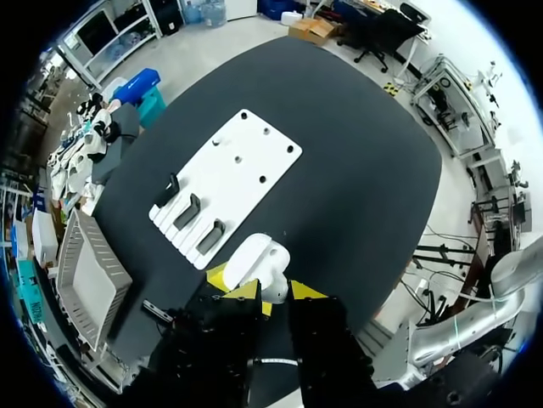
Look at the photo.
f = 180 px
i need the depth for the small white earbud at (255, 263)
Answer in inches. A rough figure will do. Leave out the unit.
5

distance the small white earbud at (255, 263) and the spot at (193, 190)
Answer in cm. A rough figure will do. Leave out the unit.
25

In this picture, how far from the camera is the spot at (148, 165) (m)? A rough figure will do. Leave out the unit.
0.31

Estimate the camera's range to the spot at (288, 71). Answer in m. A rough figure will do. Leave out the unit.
0.36

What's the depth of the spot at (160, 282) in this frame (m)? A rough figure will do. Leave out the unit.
0.29

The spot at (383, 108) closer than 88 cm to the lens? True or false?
True.

